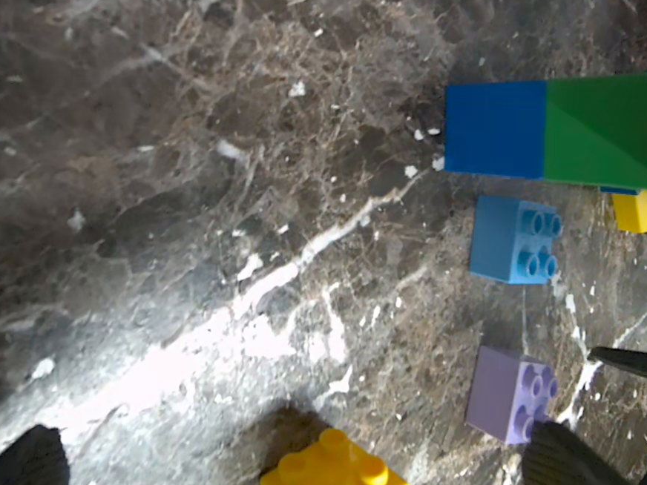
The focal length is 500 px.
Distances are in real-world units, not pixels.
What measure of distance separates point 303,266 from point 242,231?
2.6 centimetres

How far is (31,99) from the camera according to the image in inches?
3.93

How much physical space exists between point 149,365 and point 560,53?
237 mm

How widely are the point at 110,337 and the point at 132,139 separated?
0.045 metres

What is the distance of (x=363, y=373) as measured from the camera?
0.188 m

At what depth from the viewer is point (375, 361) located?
0.191 m

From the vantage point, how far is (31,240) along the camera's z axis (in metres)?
0.106

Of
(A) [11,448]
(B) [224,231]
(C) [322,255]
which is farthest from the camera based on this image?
(C) [322,255]

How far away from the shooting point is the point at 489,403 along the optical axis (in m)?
0.231

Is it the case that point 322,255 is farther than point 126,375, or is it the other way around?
point 322,255

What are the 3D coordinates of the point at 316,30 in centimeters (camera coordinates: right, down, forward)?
(-0.2, -6.1, 14.7)

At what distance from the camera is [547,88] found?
0.543ft

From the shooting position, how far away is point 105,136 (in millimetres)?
111

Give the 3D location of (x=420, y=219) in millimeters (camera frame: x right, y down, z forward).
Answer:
(36, -9, 195)

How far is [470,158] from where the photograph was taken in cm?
19.2

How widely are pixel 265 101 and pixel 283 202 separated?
0.029m

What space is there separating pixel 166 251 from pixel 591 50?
0.850ft

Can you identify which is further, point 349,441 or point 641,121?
point 349,441

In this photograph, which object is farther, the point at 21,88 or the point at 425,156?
the point at 425,156

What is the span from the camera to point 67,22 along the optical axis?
3.99 inches

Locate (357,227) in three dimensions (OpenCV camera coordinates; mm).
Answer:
(11, -6, 173)

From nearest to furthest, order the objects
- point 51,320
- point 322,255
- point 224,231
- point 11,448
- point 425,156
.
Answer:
point 11,448 < point 51,320 < point 224,231 < point 322,255 < point 425,156

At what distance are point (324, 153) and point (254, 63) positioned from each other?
0.037 m
